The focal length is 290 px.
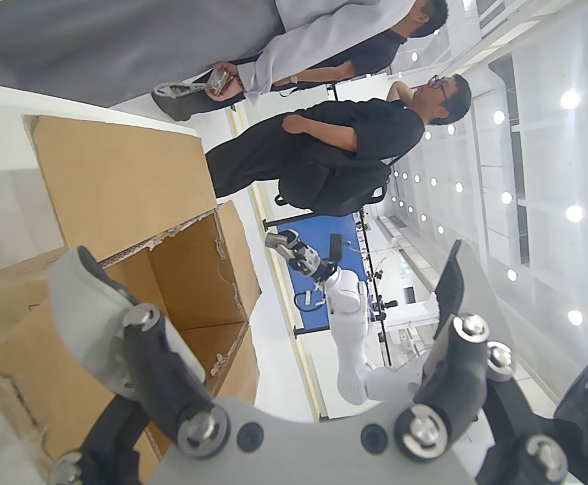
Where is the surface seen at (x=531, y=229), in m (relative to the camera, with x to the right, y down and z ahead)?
(3.330, -0.173, 3.770)

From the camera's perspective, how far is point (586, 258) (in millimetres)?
3013

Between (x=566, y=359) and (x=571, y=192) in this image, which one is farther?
(x=566, y=359)

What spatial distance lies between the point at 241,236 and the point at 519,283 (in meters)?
5.14

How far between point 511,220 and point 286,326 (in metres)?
3.73

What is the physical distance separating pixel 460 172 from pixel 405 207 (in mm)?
1650

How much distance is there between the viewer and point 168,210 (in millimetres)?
353

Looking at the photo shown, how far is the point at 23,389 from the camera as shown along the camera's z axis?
0.26 metres

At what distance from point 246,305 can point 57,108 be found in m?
0.43

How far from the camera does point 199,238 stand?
0.53m

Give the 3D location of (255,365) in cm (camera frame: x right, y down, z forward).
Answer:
(-7.3, 23.7, 57.1)

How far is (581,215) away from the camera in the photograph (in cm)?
293.7

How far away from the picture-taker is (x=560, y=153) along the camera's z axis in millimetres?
3036

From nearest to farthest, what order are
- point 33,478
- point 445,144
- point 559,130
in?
point 33,478 → point 559,130 → point 445,144

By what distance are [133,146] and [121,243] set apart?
10.0 centimetres

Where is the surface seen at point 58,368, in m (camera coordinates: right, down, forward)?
(-0.209, 0.112, 0.262)

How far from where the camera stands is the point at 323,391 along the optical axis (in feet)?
12.63

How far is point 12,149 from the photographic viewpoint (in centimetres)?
34.2

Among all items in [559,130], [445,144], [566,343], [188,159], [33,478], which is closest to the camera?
[33,478]

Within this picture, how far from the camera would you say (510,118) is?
3781 millimetres

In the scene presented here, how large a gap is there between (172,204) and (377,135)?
38.84 inches

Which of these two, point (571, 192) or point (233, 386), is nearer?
point (233, 386)

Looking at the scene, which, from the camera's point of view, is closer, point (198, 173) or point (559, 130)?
point (198, 173)
